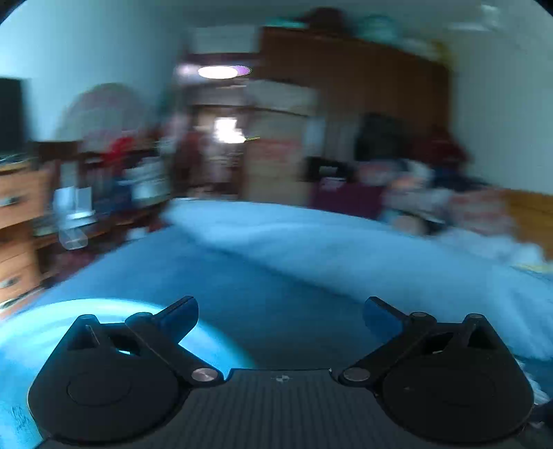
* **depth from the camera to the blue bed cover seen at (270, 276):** 0.9 meters
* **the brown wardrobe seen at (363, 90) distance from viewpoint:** 2.0 meters
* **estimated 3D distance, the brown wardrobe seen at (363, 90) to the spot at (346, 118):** 0.3 meters
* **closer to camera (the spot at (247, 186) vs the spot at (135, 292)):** the spot at (135, 292)
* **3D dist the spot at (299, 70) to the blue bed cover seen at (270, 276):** 2.0 meters
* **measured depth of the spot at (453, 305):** 0.6 meters
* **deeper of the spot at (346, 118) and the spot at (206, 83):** the spot at (206, 83)
